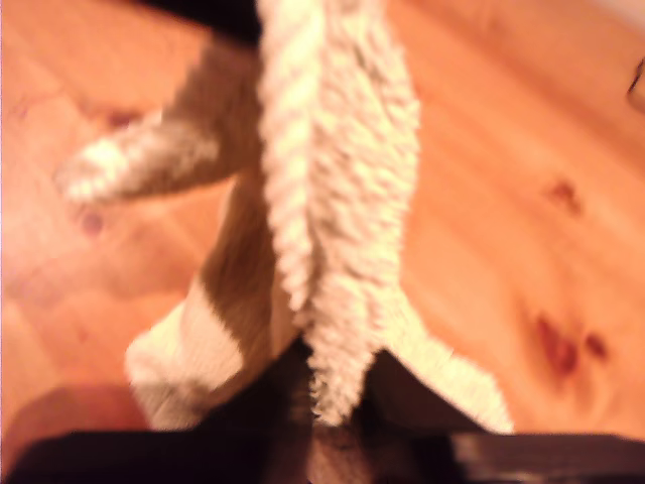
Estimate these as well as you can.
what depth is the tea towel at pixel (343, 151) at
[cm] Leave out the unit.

8.8

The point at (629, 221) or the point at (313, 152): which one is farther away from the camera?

point at (629, 221)

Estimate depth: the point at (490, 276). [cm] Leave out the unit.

30.4

